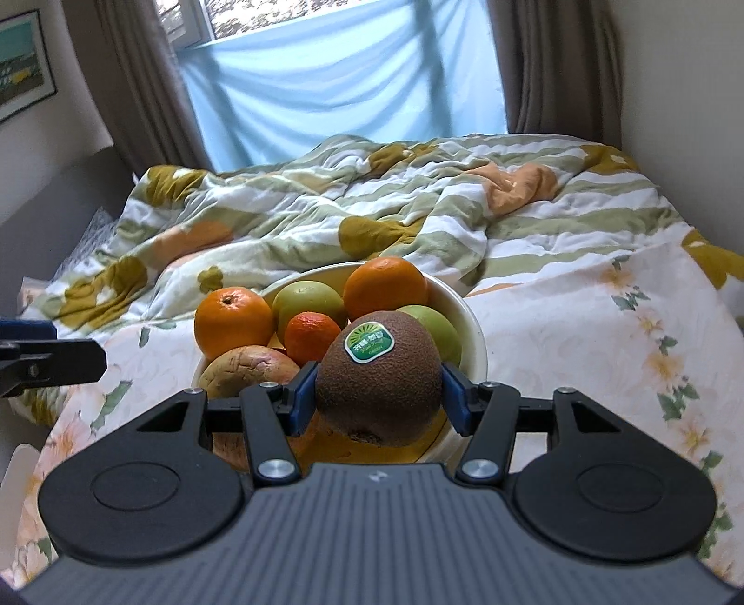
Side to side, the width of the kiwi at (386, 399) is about 4.4 cm.
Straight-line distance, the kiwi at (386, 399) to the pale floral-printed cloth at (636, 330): 21.2 cm.
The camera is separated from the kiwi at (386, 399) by 10.8 cm.
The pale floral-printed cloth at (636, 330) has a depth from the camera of 20.2 cm.
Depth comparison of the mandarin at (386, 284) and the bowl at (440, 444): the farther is the mandarin.
